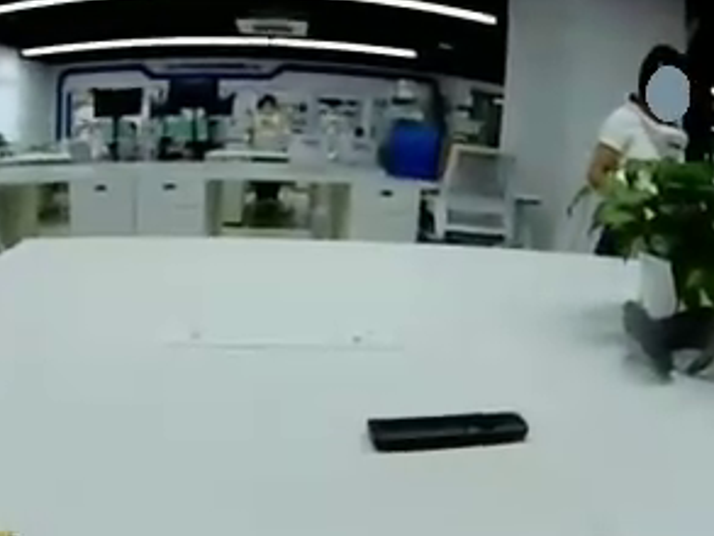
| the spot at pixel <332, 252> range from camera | 42.1 in |
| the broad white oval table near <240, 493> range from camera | 13.5 in |
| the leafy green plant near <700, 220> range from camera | 23.8 in |
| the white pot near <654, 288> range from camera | 27.1 in |
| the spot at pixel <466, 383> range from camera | 21.4 in |
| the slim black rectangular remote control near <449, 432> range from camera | 17.0 in |
